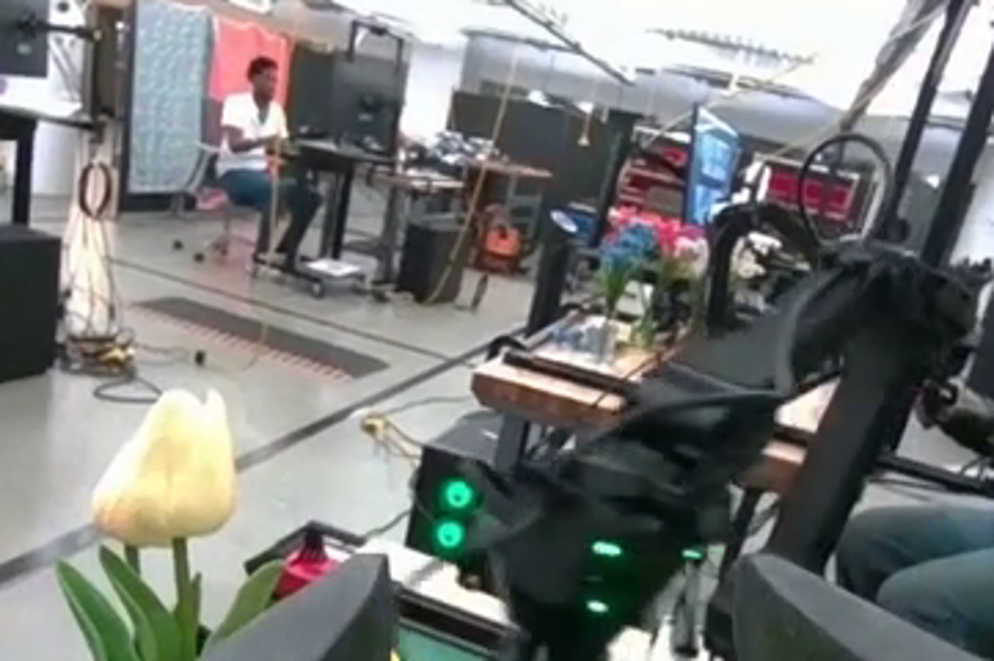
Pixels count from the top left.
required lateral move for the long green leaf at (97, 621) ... left
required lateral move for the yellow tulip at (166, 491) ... left
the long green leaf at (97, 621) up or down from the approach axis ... down
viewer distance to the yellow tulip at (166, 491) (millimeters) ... 276
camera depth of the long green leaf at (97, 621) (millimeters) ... 308
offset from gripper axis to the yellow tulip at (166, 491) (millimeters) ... 112 left, 52 down
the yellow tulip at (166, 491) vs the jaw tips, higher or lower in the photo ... higher
